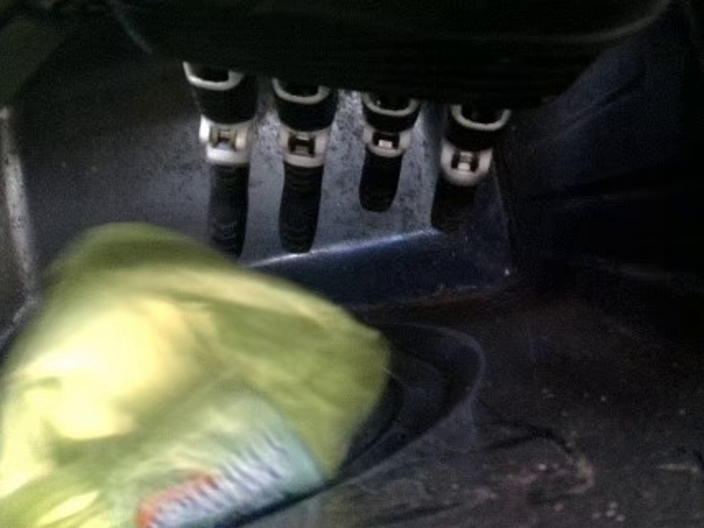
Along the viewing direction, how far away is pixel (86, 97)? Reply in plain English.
It's roughly 317 millimetres from the lens.
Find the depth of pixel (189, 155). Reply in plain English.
Pixel (189, 155) sits about 314 millimetres away.
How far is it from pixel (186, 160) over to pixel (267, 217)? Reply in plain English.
Around 54 millimetres, point to point.
